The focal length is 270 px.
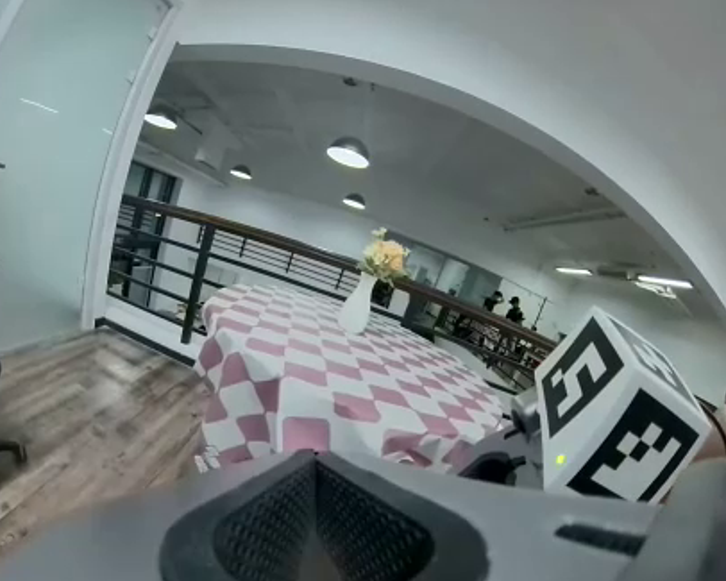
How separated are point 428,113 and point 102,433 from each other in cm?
452.2

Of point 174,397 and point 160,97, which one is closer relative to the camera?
point 174,397

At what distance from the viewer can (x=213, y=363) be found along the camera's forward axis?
527 mm

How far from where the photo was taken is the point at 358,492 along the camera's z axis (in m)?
0.07

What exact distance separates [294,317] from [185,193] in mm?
6725

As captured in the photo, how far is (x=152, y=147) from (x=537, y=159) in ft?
20.59

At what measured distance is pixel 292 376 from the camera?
1.471 ft

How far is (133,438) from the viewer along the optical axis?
0.78 m

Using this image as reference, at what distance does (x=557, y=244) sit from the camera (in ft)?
18.45

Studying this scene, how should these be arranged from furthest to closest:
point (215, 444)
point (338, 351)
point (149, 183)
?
point (149, 183), point (338, 351), point (215, 444)

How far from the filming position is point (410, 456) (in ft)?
1.47

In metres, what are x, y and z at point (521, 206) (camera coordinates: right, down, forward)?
(3.032, -1.623, 4.896)

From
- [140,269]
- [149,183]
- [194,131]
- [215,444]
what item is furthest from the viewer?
[140,269]

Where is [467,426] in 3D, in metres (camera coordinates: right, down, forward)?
(0.230, 0.279, 0.521)

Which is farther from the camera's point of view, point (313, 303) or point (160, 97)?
point (160, 97)

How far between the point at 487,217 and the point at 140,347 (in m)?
6.33

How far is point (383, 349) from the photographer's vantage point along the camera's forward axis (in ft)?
2.74

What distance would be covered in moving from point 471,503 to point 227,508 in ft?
0.23

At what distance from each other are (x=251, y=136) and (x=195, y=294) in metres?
4.79

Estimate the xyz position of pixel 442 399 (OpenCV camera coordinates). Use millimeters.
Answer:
(198, 257, 616)

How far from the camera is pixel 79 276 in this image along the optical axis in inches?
45.94

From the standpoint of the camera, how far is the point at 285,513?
7.1 centimetres

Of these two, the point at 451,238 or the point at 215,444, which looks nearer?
the point at 215,444
